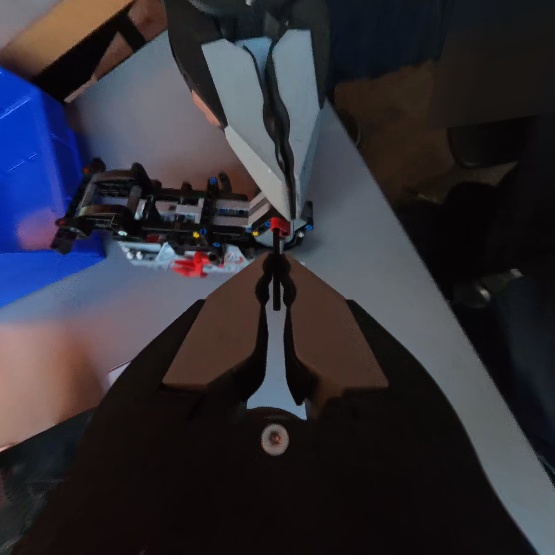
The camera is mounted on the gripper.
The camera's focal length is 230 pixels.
Please compute the straight-line distance between the surface at (3,273) and the surface at (28,381). [centimetres]
About 16.9 cm.

In terms of distance from the camera, does the surface at (537,144) exceed the surface at (3,273)? Yes or no?
No.

How much more distant from the viewpoint is the surface at (28,381) than the surface at (41,11) in centimetres?
About 5.9 cm.

Tell me the distance from the viewpoint to the surface at (13,545). [centimetres]
About 16.8 cm.

